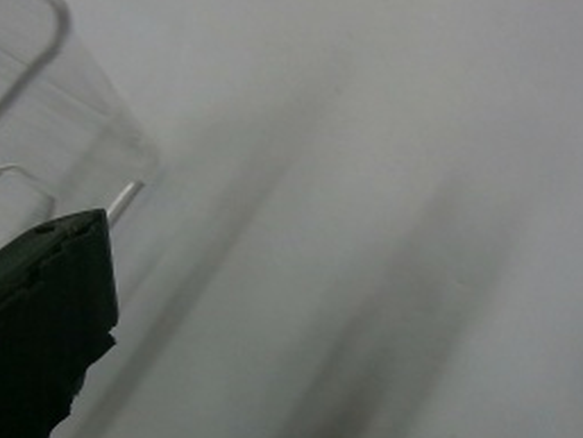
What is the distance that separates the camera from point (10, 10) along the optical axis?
19.7cm

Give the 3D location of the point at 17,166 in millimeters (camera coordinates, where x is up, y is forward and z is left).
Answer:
(19, 180, 99)

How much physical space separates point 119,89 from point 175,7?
41 millimetres

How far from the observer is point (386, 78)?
7.36 inches

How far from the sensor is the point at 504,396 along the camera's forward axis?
159mm

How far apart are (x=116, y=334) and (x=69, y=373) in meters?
0.094

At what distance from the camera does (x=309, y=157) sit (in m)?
0.180

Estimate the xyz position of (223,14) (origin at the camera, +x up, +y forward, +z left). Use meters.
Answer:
(0.081, 0.195, 0.027)

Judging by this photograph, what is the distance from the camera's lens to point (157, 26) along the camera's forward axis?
0.636 feet

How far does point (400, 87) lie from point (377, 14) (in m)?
0.033

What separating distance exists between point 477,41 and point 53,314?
18.0 cm

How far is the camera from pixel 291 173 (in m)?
0.178

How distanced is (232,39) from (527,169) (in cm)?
12.2

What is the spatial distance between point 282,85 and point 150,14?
61 millimetres

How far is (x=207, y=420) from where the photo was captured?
160 mm

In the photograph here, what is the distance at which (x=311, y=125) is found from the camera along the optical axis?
18.3 centimetres

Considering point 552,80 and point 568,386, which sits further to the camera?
point 552,80

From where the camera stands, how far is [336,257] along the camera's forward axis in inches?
6.74

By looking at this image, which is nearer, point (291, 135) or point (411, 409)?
point (411, 409)

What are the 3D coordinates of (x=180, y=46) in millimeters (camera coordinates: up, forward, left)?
(67, 191, 43)
